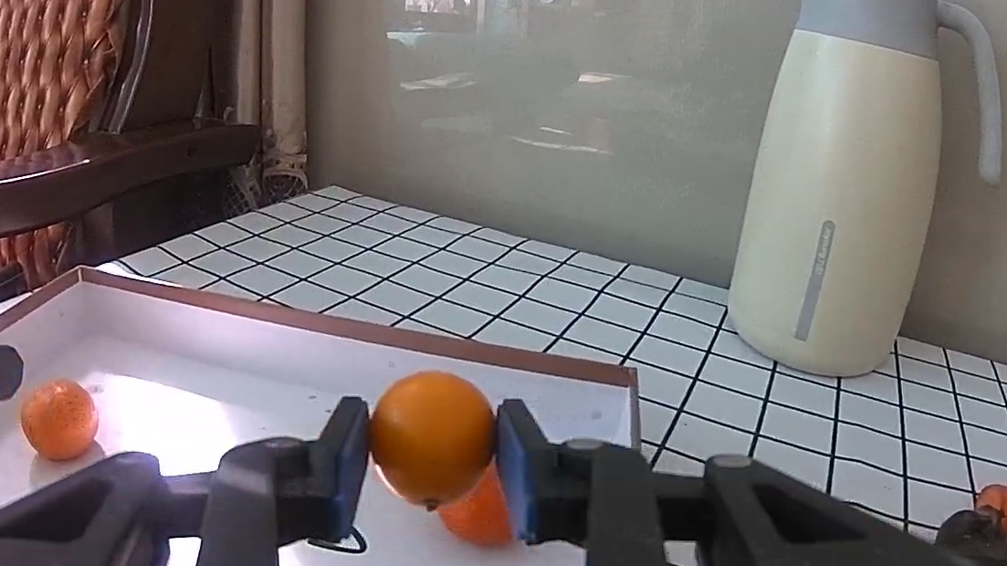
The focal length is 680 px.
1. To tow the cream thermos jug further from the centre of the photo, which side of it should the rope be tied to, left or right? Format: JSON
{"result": "right"}
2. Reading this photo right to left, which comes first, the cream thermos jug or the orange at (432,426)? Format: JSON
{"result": "the cream thermos jug"}
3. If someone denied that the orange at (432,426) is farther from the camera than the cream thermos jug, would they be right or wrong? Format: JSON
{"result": "right"}
